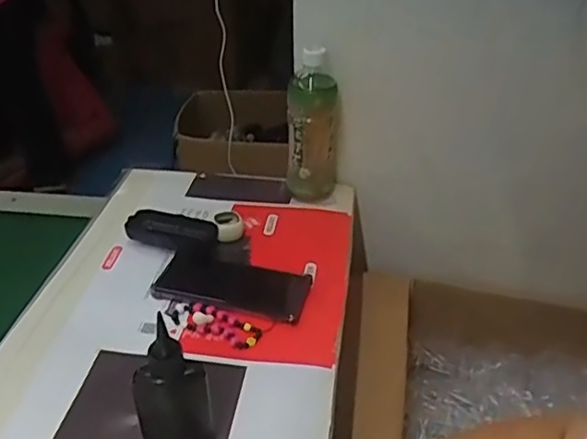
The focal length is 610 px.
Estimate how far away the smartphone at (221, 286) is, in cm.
67.6
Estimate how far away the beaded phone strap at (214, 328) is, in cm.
62.7
